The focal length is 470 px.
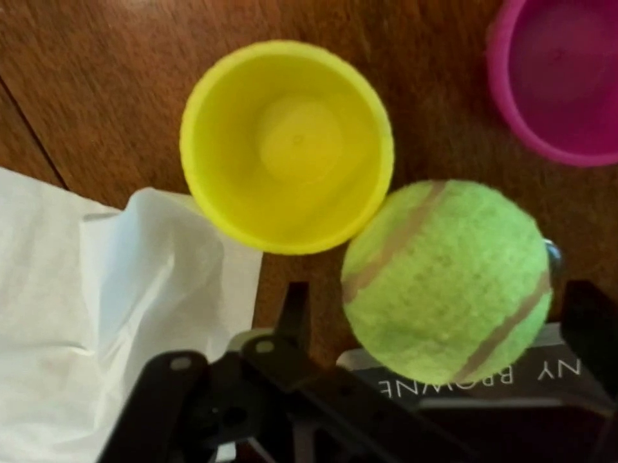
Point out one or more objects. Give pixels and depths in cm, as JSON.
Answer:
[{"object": "yellow-green tennis ball", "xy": [450, 282], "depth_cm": 11.7}, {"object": "magenta cup", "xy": [559, 57], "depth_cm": 14.6}, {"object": "yellow cup", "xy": [299, 139], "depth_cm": 16.1}]

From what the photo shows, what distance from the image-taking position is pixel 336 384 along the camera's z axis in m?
0.093

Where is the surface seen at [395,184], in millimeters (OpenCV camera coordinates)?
(31, -17, 168)

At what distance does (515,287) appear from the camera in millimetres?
118

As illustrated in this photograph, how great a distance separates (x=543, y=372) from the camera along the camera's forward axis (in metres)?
0.176

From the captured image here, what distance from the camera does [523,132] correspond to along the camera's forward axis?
4.93 inches

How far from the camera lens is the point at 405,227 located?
0.415ft

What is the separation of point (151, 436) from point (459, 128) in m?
0.130

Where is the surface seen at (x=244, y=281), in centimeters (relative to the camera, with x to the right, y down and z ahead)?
(-2.5, 1.9, 18.5)

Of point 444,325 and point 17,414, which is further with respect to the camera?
point 17,414

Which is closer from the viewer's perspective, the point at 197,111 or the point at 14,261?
the point at 197,111

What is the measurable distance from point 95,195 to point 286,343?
102mm

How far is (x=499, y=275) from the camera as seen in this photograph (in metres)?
0.117

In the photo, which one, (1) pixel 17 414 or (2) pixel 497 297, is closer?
(2) pixel 497 297

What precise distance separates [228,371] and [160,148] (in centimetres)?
8.9

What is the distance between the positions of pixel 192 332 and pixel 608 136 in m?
0.153

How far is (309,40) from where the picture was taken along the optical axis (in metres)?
0.153

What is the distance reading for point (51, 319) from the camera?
17.9cm
